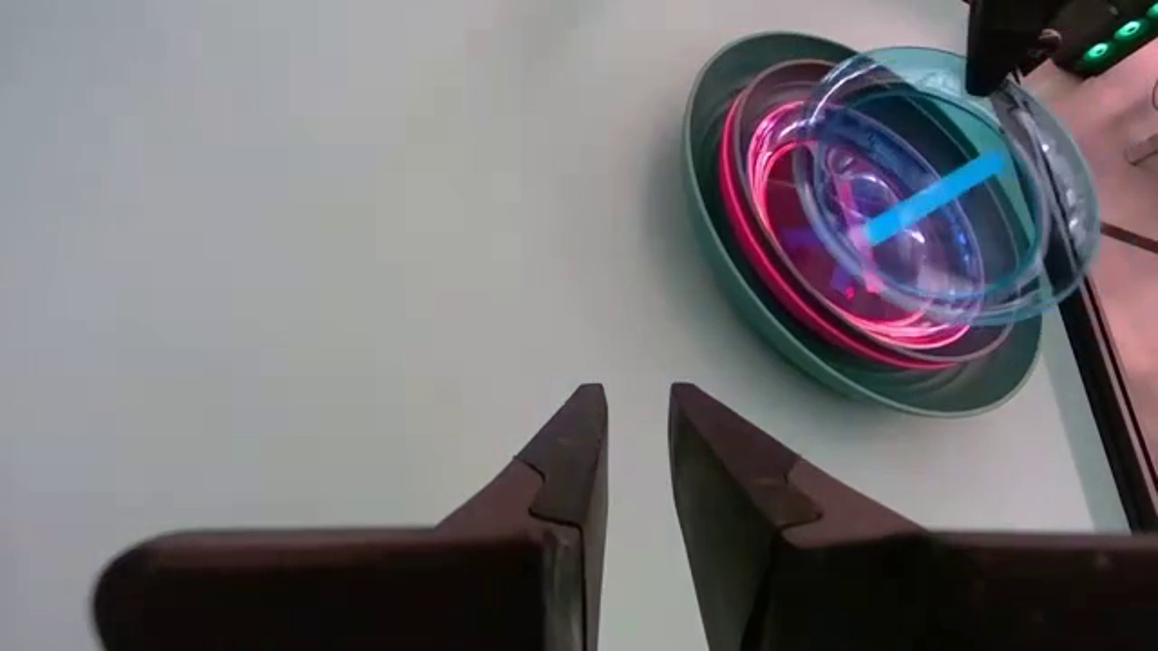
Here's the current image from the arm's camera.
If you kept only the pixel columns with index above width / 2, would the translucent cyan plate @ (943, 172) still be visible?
Yes.

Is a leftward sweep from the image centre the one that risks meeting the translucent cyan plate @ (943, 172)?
No.

